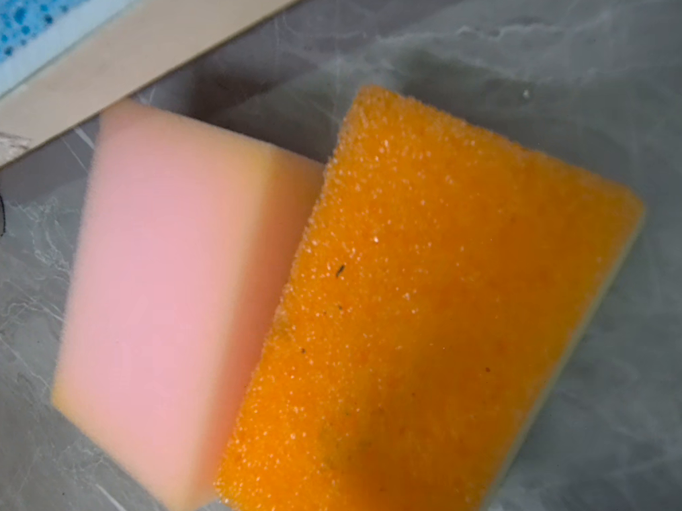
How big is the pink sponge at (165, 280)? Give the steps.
Actual size: about 9.9 cm
Edge pixels: (106, 450), (219, 128)
Size in the image = sqrt((219 - 106)^2 + (450 - 128)^2) = 341 px
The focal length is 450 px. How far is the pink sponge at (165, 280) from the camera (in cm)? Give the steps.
Distance = focal length * actual size / size in the image = 450 * 9.9 / 341 = 13.1 cm
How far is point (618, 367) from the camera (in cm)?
10.3
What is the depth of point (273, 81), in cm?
14.6
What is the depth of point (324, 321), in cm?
11.5
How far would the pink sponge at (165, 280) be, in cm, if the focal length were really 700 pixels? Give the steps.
Distance = focal length * actual size / size in the image = 700 * 9.9 / 341 = 20.3 cm
